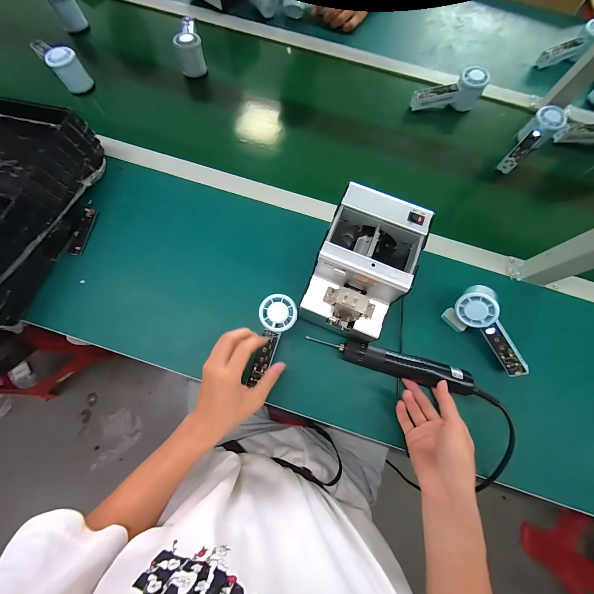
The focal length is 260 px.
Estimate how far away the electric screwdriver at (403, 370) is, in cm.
41.7
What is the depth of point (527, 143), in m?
0.538
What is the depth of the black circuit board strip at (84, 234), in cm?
48.2
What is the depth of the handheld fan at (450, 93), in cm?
58.8
